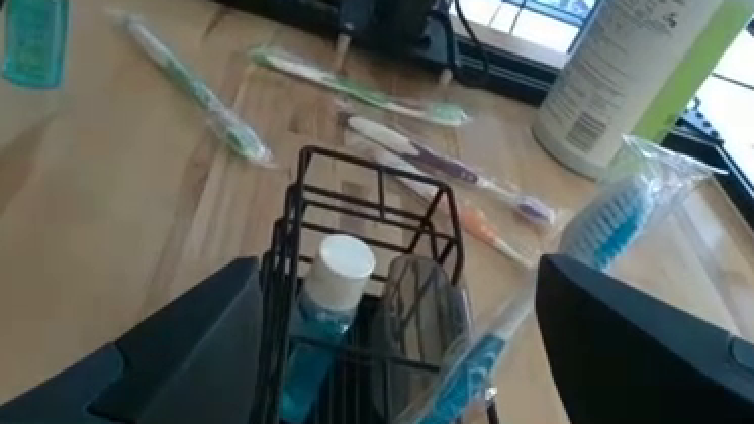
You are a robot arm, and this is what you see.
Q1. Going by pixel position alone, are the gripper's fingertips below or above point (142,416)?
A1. above

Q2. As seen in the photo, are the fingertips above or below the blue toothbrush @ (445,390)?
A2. above

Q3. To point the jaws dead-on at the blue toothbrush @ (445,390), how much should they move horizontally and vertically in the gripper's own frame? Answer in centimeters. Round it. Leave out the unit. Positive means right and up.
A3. (2, -9)

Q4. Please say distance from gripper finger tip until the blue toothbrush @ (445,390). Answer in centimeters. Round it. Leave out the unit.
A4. 12

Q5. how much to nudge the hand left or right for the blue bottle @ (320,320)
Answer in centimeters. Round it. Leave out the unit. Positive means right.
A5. -2

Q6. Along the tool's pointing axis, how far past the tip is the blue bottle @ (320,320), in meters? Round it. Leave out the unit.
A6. 0.12

